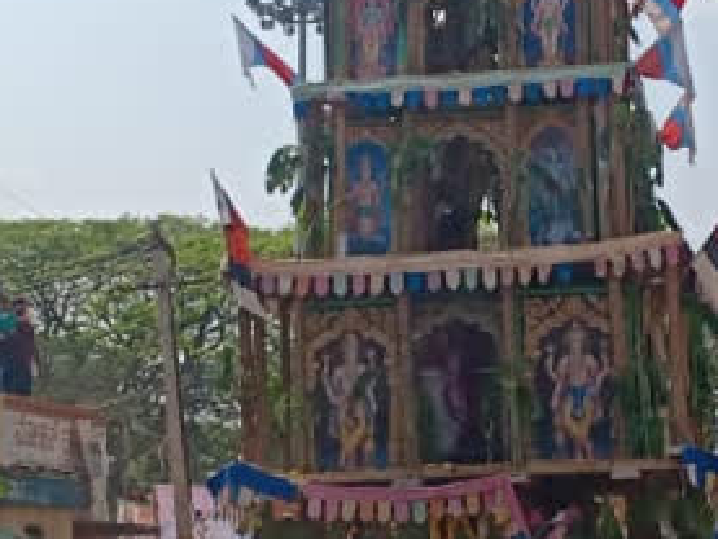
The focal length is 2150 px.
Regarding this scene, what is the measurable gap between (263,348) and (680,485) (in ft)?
20.3

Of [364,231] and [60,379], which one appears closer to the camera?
[364,231]

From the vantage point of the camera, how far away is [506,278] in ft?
94.1

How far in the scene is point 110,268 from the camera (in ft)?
184

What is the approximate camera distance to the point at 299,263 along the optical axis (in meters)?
29.5

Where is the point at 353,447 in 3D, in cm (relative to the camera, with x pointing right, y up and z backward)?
(-6, -240, -2912)

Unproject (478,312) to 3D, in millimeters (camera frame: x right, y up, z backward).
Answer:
(1637, -586, -29410)

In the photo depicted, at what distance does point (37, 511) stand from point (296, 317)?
4831 millimetres

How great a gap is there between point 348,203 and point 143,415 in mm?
26417

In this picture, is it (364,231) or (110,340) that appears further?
(110,340)

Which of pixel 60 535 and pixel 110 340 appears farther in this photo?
pixel 110 340

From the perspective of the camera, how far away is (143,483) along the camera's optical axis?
55.8 metres

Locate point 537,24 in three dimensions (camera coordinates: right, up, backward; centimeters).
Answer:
(249, 341, -2975)

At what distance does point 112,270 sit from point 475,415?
2756 cm

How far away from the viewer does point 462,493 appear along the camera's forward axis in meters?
27.3

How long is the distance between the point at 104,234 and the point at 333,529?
29860 mm

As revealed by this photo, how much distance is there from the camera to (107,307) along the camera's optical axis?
184 feet

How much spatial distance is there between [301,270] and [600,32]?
5.30m

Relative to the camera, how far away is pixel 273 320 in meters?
30.0

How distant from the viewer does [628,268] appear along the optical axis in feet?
92.7

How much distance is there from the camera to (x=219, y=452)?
186 feet
